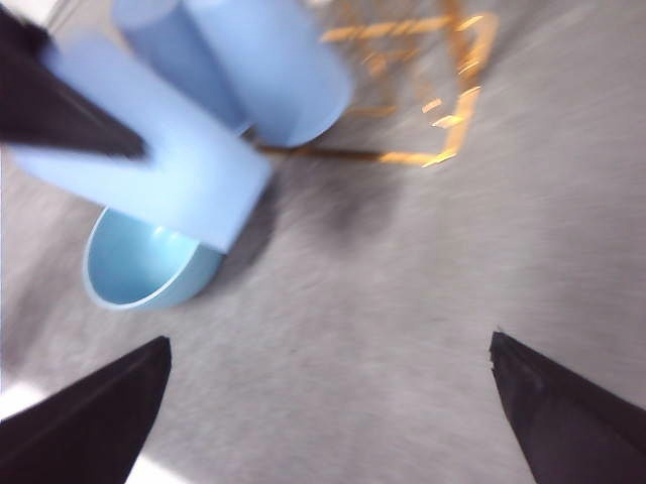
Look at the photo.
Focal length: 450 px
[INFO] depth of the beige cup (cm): not in the image
[INFO] estimated depth of the held cup at (151, 161) (cm): 16.9
[INFO] est. distance the point at (568, 100) to the point at (103, 92) (cm): 28.1
[INFO] bowl pixel: (140, 273)
